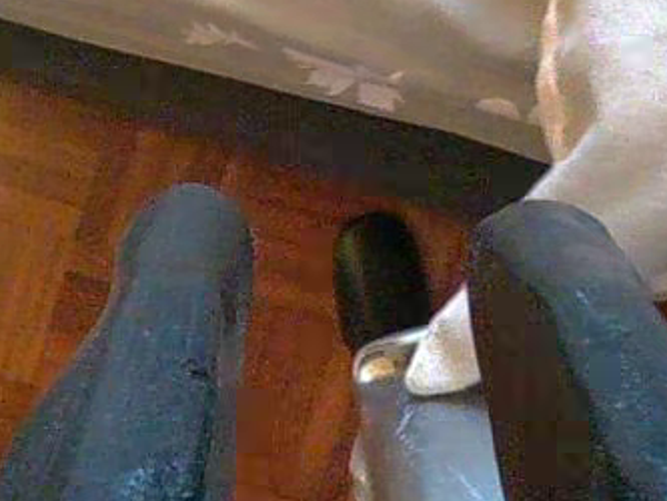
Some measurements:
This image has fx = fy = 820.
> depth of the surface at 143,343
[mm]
Roughly 67 mm from the viewpoint.
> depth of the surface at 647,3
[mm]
Roughly 177 mm from the viewpoint.
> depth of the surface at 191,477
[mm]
Roughly 59 mm from the viewpoint.
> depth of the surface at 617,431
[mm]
Roughly 64 mm from the viewpoint.
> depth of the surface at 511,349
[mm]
Roughly 92 mm from the viewpoint.
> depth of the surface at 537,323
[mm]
Roughly 81 mm from the viewpoint.
